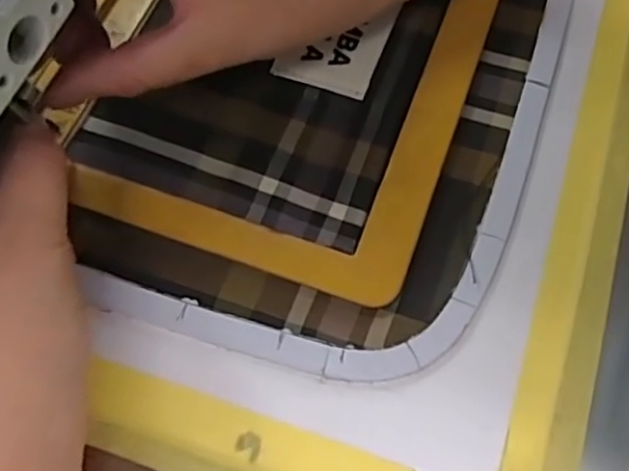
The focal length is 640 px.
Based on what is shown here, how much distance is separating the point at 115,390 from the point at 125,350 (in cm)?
1.3

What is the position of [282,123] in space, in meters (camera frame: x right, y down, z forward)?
(-0.012, -0.045, 0.255)

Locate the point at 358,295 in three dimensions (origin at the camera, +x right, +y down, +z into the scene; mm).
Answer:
(16, 20, 231)

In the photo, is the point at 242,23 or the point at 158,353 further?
the point at 158,353

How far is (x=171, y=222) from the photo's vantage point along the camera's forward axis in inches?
9.75

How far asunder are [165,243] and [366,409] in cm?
9.2

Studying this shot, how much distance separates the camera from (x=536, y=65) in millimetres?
248

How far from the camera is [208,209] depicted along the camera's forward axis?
0.813 ft

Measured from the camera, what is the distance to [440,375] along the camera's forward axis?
8.76 inches

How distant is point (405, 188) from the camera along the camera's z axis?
0.238m

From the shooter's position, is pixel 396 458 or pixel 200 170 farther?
pixel 200 170

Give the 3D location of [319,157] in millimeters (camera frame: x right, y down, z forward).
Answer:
(3, -31, 249)

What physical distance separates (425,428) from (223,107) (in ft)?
0.462

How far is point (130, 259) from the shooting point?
0.249 metres

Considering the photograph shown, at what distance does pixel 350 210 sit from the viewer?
0.787ft

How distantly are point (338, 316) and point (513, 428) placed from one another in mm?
68

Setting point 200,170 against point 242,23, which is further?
point 200,170

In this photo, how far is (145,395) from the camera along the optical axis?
237mm

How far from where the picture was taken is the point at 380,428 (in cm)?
22.3

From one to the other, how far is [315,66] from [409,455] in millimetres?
148
